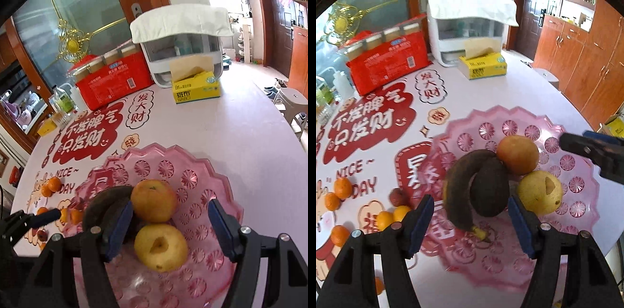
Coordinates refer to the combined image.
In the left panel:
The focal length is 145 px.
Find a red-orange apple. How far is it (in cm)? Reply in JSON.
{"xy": [154, 203], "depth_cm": 18.0}
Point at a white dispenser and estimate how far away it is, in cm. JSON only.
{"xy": [183, 54], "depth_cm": 36.2}
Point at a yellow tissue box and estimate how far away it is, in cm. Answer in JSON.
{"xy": [197, 88], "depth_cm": 35.4}
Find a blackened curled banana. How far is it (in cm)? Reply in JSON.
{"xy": [103, 203], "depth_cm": 21.0}
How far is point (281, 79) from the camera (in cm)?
158.0
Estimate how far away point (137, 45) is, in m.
0.398
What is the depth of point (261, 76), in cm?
169.9
